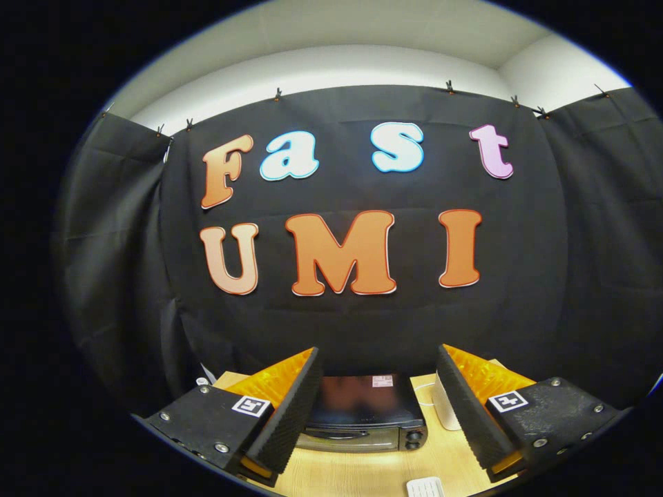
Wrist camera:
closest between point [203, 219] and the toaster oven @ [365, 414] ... toaster oven @ [365, 414]
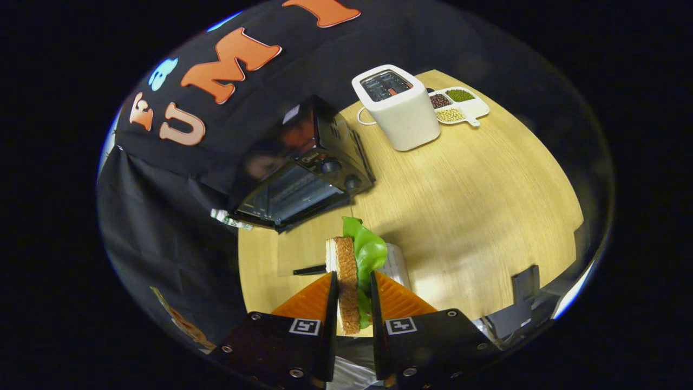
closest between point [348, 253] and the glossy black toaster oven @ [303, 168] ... point [348, 253]
